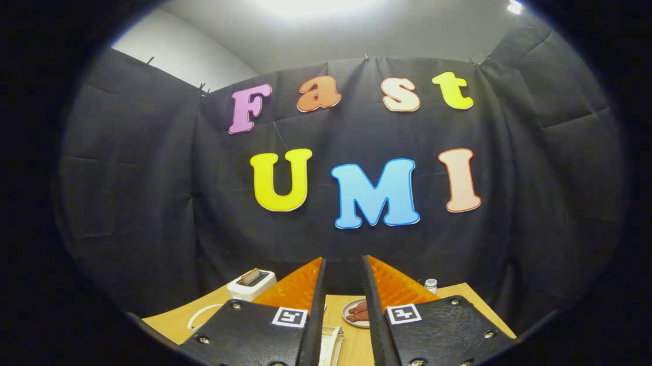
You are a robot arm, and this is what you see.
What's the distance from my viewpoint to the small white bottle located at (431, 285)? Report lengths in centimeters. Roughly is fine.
43

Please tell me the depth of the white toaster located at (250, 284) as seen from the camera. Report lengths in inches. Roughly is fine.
22

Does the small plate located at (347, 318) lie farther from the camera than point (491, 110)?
No

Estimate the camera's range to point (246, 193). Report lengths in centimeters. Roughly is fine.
88

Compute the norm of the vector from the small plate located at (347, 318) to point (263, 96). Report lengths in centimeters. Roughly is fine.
123

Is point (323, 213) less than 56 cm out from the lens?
No

